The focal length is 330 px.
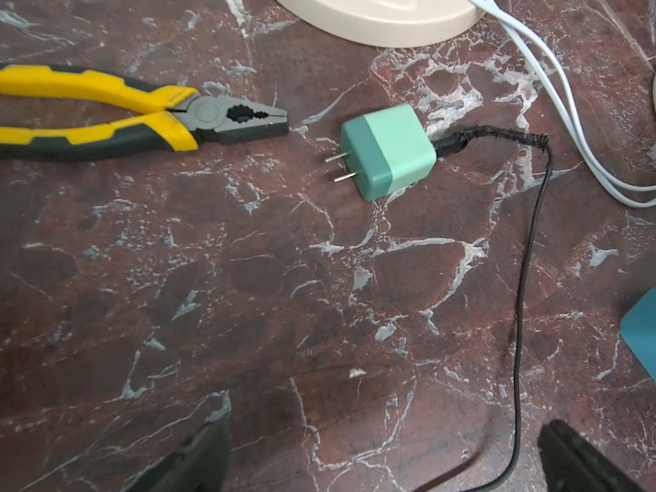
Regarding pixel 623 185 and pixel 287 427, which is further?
pixel 623 185

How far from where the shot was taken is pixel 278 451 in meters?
0.17

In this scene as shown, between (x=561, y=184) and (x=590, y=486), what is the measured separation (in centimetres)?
20.3

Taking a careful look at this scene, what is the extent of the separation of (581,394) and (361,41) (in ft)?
0.85

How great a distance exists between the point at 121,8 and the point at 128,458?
9.79 inches

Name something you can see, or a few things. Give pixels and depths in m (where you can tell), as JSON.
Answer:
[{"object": "thin black wire", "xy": [520, 312]}, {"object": "yellow pliers", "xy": [72, 83], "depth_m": 0.204}]

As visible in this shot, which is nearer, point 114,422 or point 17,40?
point 114,422

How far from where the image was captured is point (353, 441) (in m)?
0.17

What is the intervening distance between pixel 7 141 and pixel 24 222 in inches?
1.49

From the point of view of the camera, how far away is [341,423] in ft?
0.56

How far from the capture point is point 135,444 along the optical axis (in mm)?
170

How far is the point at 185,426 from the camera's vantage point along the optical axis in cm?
17.1

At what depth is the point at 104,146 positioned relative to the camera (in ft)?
0.64

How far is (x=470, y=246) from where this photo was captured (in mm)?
196

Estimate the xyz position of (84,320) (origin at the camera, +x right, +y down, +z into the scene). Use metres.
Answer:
(-0.117, 0.035, 0.185)

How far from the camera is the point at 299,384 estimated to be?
0.17 metres

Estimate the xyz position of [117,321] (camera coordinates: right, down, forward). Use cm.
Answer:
(-10.3, 3.6, 18.5)

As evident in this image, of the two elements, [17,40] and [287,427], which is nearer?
[287,427]
